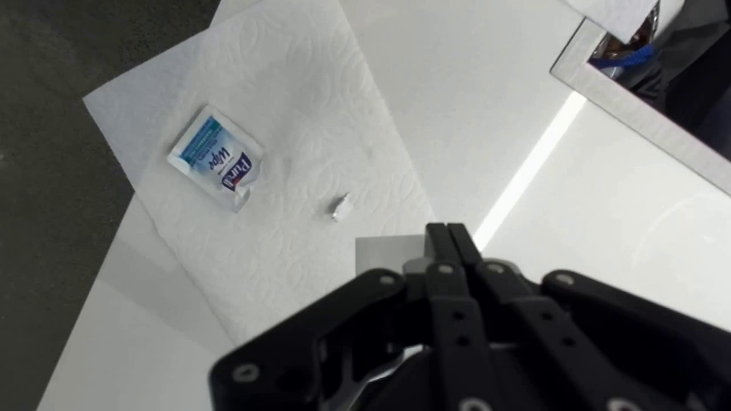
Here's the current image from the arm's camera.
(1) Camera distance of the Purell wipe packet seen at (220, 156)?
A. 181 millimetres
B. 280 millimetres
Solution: B
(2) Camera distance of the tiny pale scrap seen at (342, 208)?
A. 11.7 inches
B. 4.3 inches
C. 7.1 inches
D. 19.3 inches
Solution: A
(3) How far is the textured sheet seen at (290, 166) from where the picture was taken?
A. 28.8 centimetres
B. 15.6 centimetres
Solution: A
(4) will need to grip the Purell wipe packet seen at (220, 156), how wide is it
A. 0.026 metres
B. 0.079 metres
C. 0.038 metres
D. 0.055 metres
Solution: D
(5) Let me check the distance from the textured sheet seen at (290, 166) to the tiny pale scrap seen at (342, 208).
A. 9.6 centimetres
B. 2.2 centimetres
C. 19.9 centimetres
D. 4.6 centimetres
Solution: D
